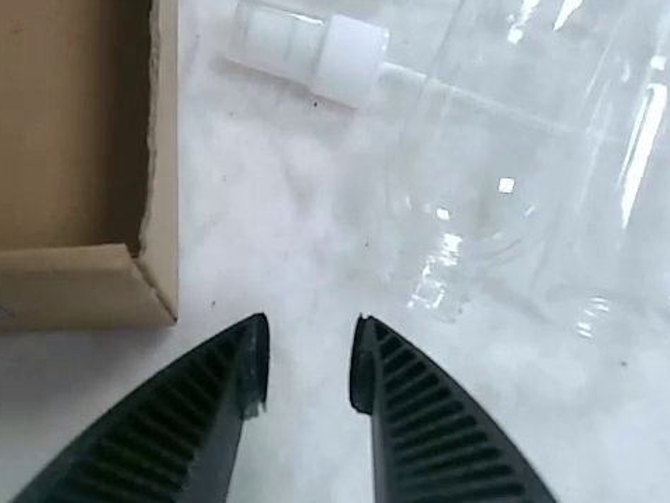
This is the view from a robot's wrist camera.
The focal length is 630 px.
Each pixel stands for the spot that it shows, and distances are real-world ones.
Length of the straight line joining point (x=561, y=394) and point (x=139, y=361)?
10.9 centimetres
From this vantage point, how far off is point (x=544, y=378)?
16.8 centimetres
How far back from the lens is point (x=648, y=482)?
16.1 centimetres
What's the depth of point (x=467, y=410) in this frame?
10.7 centimetres
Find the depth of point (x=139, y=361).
16.0 centimetres
